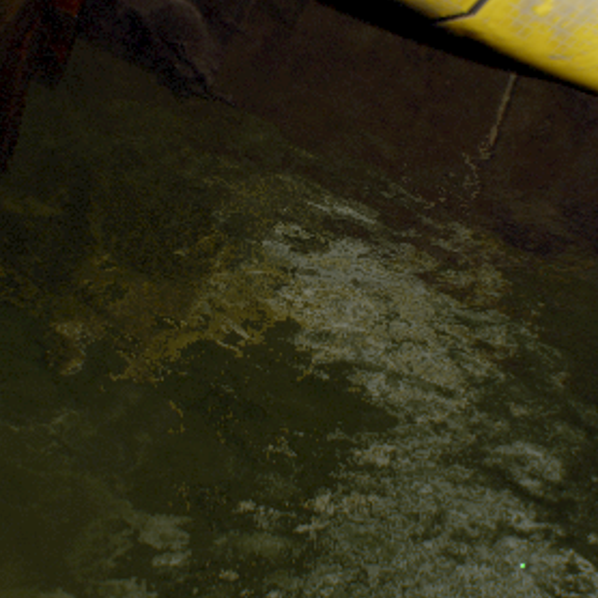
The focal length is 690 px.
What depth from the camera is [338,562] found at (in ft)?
5.06

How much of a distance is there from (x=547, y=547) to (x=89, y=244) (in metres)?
1.46

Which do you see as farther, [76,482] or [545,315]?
[545,315]

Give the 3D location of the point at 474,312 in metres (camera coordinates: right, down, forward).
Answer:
(0.47, 0.03, 1.85)

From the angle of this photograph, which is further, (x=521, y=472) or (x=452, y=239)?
(x=452, y=239)

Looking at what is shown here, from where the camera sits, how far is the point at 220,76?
173cm

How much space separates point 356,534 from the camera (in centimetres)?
159

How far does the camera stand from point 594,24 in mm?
1181

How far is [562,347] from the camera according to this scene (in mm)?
1945

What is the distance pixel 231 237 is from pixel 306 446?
51 centimetres

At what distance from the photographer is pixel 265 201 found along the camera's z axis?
5.53 ft

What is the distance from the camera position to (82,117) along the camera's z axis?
155cm

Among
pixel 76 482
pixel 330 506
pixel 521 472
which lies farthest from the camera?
pixel 521 472

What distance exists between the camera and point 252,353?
4.98 feet

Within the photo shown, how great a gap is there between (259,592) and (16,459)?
0.54 metres

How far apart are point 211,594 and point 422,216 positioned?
1060 millimetres

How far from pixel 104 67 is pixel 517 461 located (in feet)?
4.53

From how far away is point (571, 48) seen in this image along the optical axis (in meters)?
1.23

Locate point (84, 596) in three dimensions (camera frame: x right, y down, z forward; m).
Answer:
(-0.38, 0.52, 1.29)

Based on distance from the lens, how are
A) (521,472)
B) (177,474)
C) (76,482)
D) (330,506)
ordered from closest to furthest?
(76,482) < (177,474) < (330,506) < (521,472)

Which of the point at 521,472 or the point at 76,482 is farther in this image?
the point at 521,472

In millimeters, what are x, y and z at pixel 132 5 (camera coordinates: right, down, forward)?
(-380, -672, 1496)

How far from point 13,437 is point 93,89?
0.79 meters
